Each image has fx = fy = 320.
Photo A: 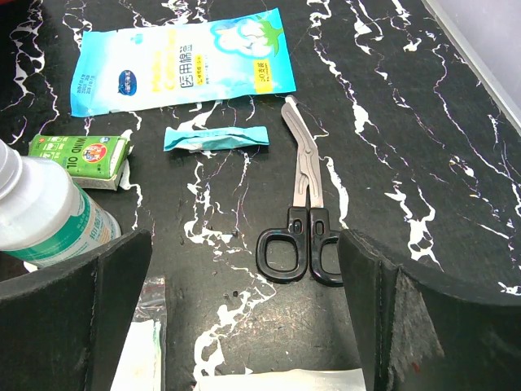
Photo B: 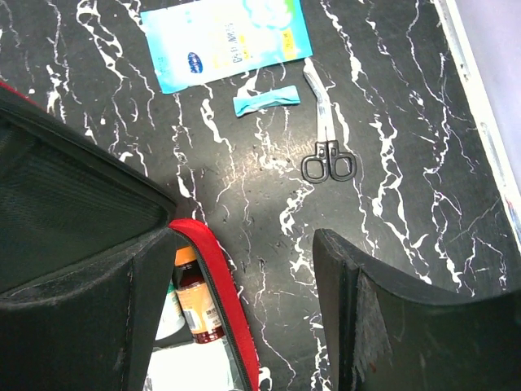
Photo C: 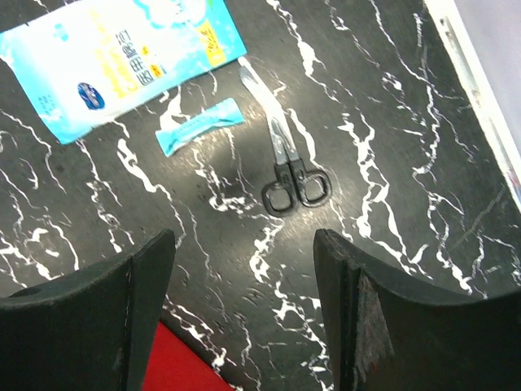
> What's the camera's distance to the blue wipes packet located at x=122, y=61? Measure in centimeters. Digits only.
25.2
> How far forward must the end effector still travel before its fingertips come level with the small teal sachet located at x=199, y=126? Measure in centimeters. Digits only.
13.9
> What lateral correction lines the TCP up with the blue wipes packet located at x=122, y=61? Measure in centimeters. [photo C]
9.9 to the left
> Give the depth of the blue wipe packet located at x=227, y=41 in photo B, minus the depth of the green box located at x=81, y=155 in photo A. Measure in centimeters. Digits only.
15.0
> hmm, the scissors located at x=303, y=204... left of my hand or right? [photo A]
right
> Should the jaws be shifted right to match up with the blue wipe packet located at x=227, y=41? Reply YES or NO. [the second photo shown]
NO
